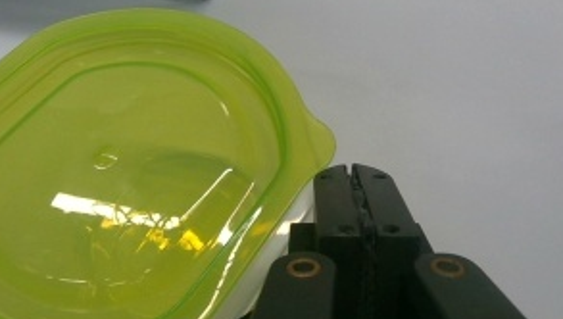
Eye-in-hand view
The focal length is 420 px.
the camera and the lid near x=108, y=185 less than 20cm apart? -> Yes.
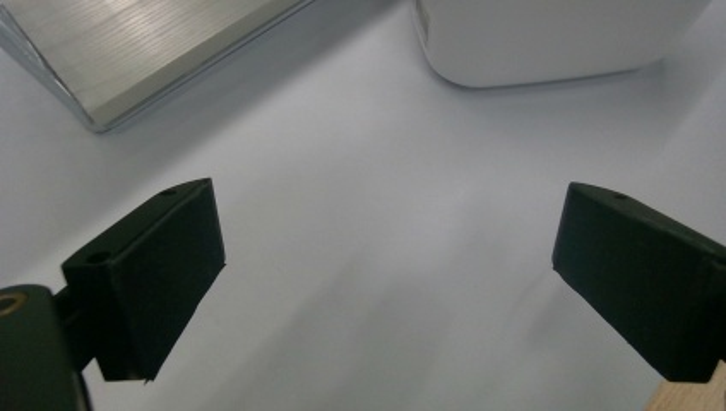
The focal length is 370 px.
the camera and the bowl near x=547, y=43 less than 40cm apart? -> Yes.
